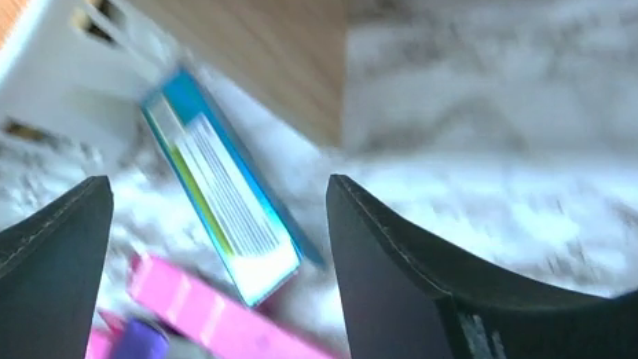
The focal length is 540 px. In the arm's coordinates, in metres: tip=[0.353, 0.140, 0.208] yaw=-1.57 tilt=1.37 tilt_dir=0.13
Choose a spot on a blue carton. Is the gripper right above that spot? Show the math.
Blue carton: pixel (220, 190)
Going straight down, the gripper lands at: (419, 286)
Offset right in the image: about -0.108 m
Offset up in the image: about 0.066 m
Image right, in the arm's axes = (cos(yaw), sin(yaw)) = (cos(-1.57), sin(-1.57)) = (0.001, -1.000)
Image up, in the arm's axes = (-sin(yaw), cos(yaw)) = (1.000, 0.001)
Move = offset right * image right + offset up * image up = -0.108 * (0.001, -1.000) + 0.066 * (1.000, 0.001) = (0.066, 0.108) m
Goal = tip + move = (0.353, 0.140) + (0.066, 0.108) = (0.419, 0.248) m
Length of the move = sqrt(0.066^2 + 0.108^2) = 0.127 m
Lined up (within 0.02 m)? 0.127 >= 0.02, so no
